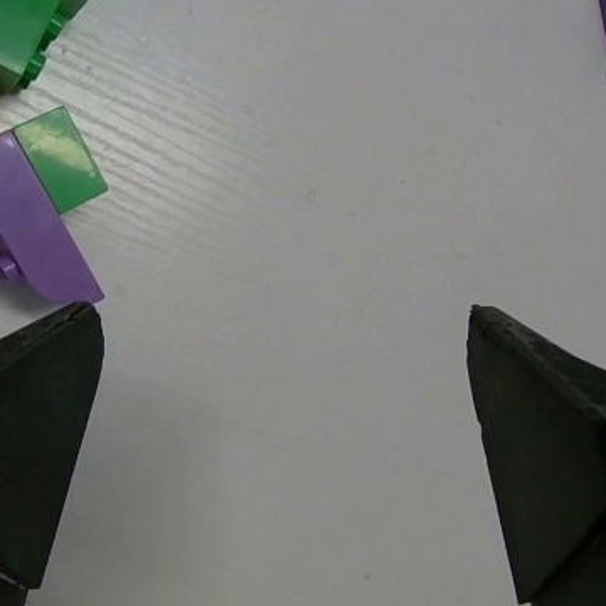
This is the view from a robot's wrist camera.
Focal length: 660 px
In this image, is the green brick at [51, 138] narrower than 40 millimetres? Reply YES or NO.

YES.

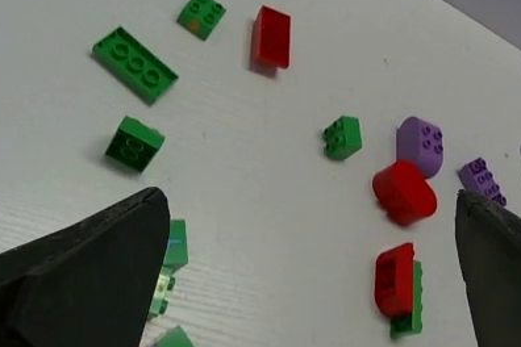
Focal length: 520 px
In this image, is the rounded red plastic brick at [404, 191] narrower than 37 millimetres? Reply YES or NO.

NO.

